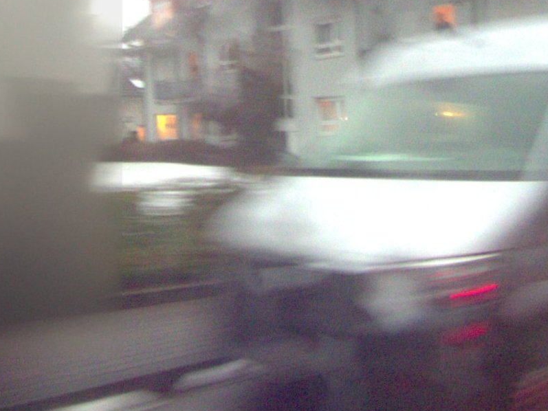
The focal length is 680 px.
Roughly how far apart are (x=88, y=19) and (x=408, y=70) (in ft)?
52.4

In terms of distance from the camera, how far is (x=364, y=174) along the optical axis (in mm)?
4164

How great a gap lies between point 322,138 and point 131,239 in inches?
95.3

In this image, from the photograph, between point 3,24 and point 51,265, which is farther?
point 3,24

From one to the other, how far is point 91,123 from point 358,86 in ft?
116

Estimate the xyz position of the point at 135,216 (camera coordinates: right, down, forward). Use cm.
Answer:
(-141, 11, 688)

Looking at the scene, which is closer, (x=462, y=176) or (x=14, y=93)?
(x=462, y=176)

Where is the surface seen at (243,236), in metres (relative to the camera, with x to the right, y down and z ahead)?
(-0.19, 0.18, 4.12)

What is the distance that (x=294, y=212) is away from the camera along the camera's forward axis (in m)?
4.04

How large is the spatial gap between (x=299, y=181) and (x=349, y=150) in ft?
2.29

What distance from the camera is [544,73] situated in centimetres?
440

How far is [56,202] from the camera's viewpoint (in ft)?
21.8

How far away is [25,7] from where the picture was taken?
10.2 m

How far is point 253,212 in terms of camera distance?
4251 millimetres

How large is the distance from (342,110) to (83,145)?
502 inches

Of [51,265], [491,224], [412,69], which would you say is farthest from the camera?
[51,265]

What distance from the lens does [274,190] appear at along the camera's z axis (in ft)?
14.4

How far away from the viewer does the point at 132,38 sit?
34.5m

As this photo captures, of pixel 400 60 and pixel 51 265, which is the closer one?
pixel 400 60

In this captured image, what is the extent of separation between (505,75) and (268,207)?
174 cm

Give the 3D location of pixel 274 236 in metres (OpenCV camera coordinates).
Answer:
(0.00, 0.17, 3.93)

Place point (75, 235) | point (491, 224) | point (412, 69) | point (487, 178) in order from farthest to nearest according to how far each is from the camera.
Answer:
1. point (75, 235)
2. point (412, 69)
3. point (487, 178)
4. point (491, 224)

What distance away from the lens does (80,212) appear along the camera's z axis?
6.67 meters
